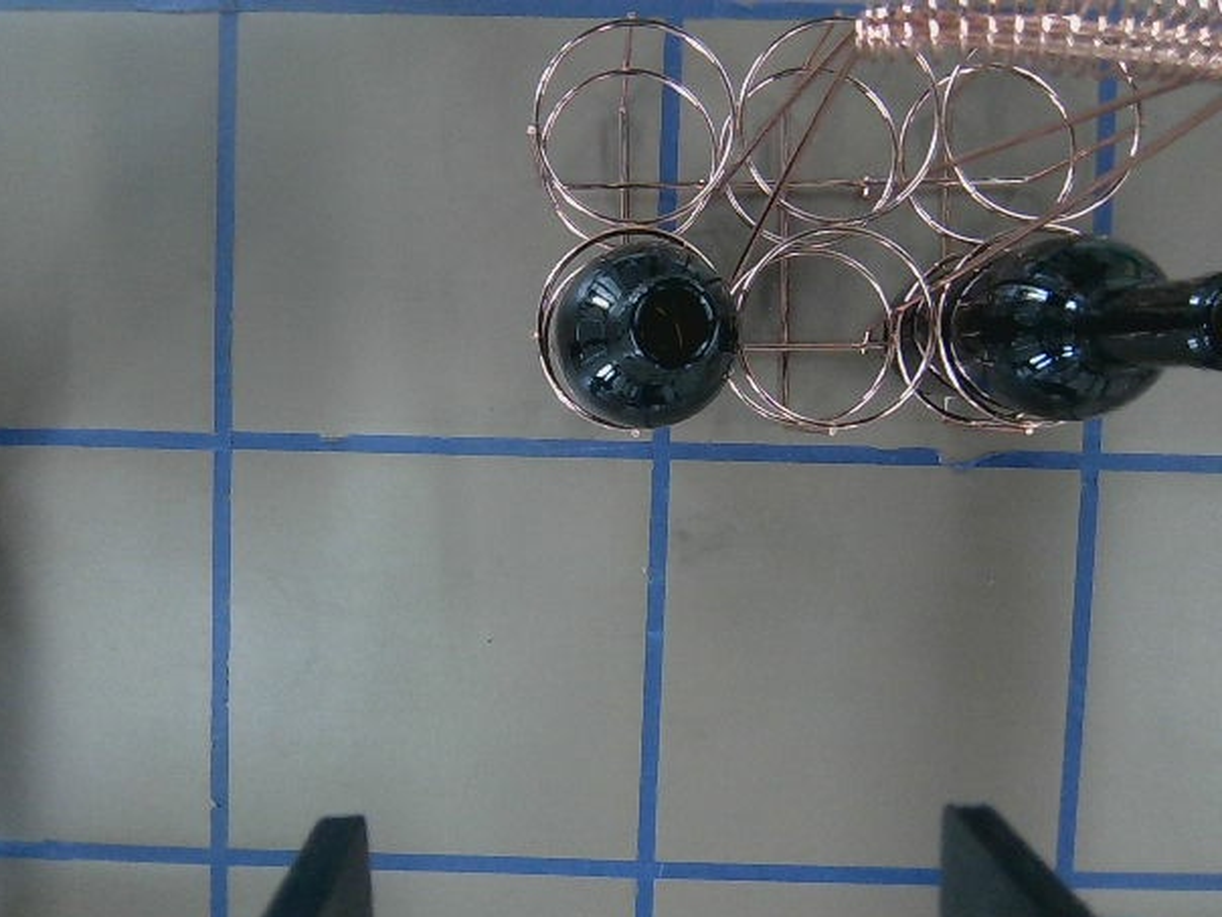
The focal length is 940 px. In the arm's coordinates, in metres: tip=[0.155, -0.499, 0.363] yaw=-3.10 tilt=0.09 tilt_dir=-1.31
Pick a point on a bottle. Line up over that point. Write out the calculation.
Bottle: pixel (1071, 322)
Going straight down, the gripper lands at: (616, 587)
Gap right in the picture ≈ 0.162 m
Gap up in the picture ≈ 0.114 m
Picture right, in the arm's axes = (cos(yaw), sin(yaw)) = (cos(-3.10), sin(-3.10)) = (-0.999, -0.042)
Picture up, in the arm's axes = (-sin(yaw), cos(yaw)) = (0.042, -0.999)
Move = gap right × picture right + gap up × picture up = 0.162 × (-0.999, -0.042) + 0.114 × (0.042, -0.999) = (-0.157, -0.121) m
New position = tip + move = (0.155, -0.499) + (-0.157, -0.121) = (-0.002, -0.620) m
Length of the move = √((-0.157)² + (-0.121)²) = 0.198 m
Lined up before the move (within 0.02 m)? 0.198 ≥ 0.02, so no
